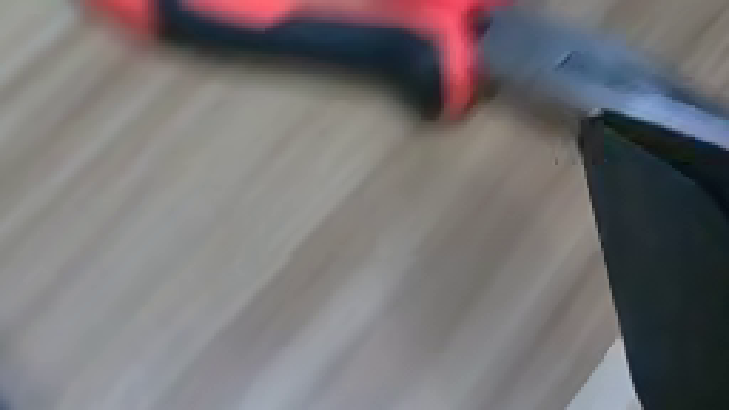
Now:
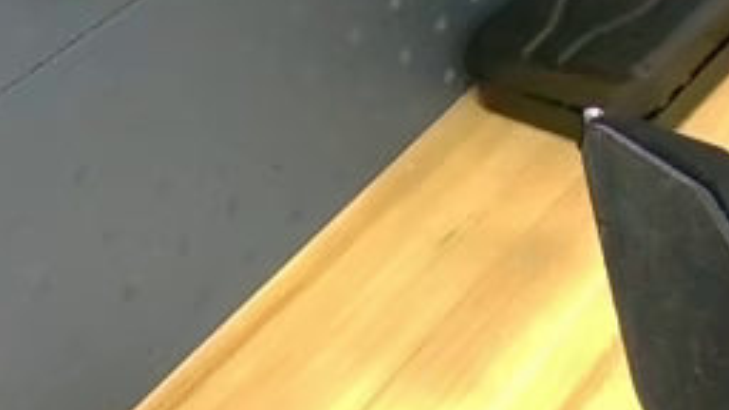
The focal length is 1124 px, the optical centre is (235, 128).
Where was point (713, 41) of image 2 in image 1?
out of view
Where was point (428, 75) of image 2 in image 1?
out of view
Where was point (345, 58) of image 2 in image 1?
out of view
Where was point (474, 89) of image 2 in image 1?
out of view
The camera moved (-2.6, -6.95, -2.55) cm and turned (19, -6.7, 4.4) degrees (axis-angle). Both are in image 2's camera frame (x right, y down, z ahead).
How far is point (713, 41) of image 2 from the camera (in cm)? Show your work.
In image 1: out of view, so can't triangulate
Depth by eye ≈ 43.3 cm
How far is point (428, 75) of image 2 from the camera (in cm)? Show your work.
In image 1: out of view, so can't triangulate
Depth by eye ≈ 44.9 cm
